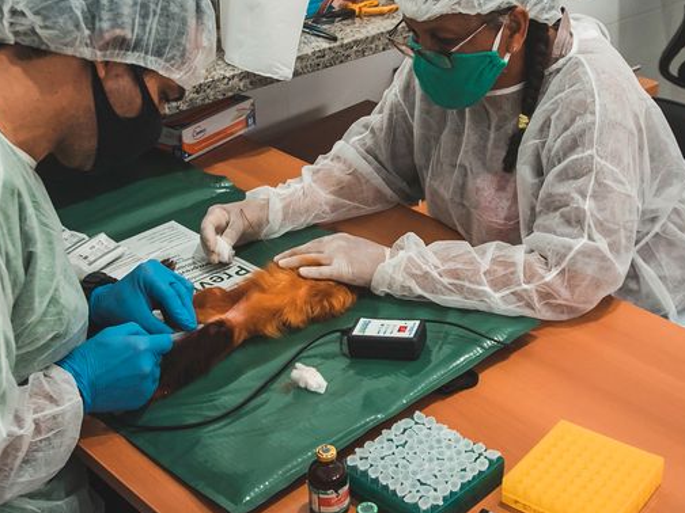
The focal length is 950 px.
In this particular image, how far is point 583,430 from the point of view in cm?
131

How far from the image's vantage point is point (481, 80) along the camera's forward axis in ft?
5.43

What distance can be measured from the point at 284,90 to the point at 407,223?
108 cm

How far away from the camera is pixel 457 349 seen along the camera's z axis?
1.47m

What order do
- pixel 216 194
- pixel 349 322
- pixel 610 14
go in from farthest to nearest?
pixel 610 14 → pixel 216 194 → pixel 349 322

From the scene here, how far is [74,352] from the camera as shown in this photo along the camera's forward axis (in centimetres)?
136

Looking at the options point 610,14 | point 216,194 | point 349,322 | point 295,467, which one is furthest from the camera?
point 610,14

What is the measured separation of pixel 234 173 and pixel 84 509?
35.6 inches

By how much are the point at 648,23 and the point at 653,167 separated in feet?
9.09

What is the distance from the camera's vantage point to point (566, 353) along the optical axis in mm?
1512

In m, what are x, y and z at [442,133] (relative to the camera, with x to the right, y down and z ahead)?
(0.20, -0.25, 1.90)

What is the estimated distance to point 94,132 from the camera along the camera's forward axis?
4.42 ft

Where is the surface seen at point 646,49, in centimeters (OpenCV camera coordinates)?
(141, -96, 430)

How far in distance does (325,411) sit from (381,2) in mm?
1339

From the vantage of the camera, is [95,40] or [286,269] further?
[286,269]

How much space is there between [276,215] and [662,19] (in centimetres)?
312

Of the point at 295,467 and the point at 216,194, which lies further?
the point at 216,194

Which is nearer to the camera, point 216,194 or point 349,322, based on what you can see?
point 349,322

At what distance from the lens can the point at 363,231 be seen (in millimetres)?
1890

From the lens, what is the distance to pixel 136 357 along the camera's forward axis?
1.33m

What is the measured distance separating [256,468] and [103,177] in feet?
3.28

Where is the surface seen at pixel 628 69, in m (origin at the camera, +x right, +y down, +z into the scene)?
(0.52, -0.34, 1.69)

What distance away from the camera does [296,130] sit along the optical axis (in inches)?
107
